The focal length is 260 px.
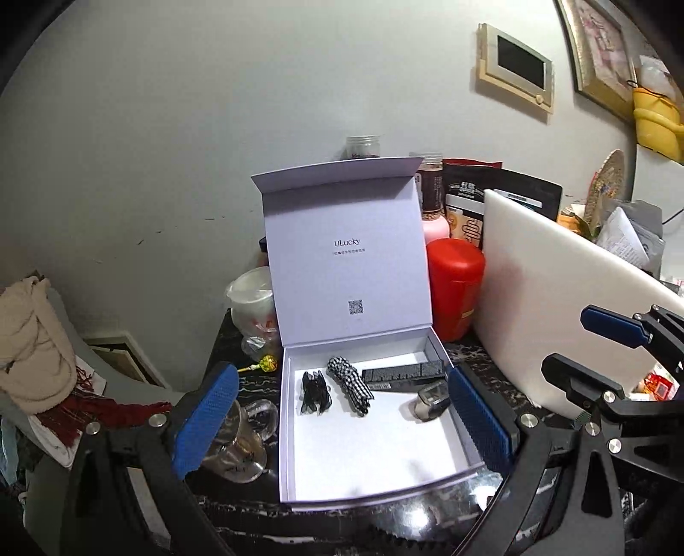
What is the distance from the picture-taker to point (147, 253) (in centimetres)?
51.7

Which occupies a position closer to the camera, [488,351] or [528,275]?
[528,275]

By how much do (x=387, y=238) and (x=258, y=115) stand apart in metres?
0.336

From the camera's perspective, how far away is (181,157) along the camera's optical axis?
414mm

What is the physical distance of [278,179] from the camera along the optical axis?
1.042 feet

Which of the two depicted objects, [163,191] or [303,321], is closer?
[303,321]

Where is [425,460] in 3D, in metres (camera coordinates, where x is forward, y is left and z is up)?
(0.261, -0.104, -0.210)

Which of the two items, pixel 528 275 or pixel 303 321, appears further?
pixel 303 321

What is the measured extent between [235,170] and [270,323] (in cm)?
30.9

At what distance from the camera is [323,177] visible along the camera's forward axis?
0.331 meters

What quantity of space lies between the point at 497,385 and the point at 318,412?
274 mm

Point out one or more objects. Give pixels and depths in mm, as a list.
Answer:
- lollipop [267,364]: 394 mm
- small smoky translucent case [430,401]: 289 mm
- red canister [455,284]: 349 mm
- checked scrunchie [348,383]: 339 mm
- plastic bag [251,300]: 357 mm
- leaning white board [556,308]: 236 mm

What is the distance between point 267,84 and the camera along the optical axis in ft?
1.187

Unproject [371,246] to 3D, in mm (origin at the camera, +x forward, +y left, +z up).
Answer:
(361, -43, 59)

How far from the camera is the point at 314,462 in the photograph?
0.901ft

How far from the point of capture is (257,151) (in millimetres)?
433

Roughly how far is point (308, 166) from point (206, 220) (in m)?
0.318

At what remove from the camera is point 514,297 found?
0.994 feet
